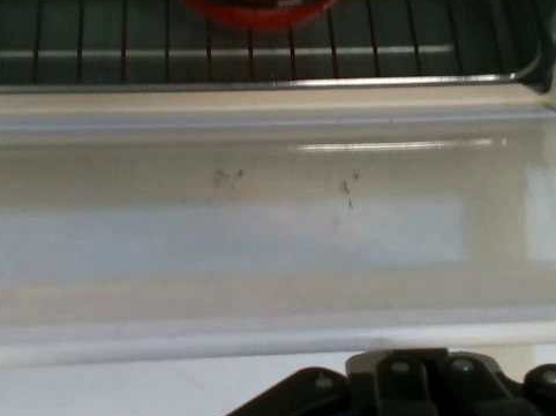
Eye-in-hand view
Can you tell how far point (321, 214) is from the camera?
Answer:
40.0 cm
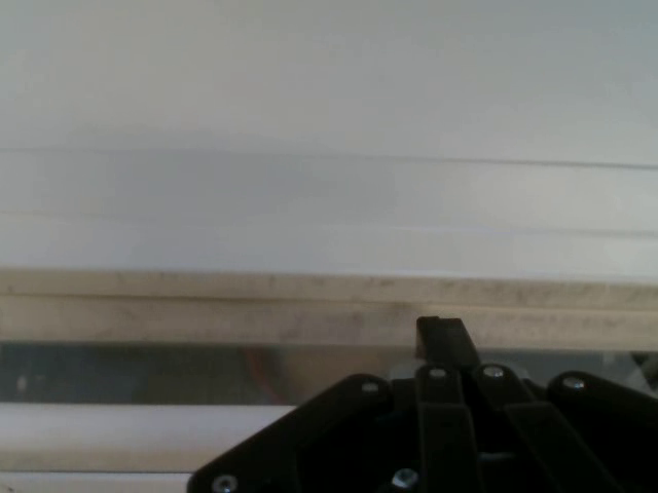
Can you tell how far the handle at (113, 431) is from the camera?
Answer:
19.7 cm
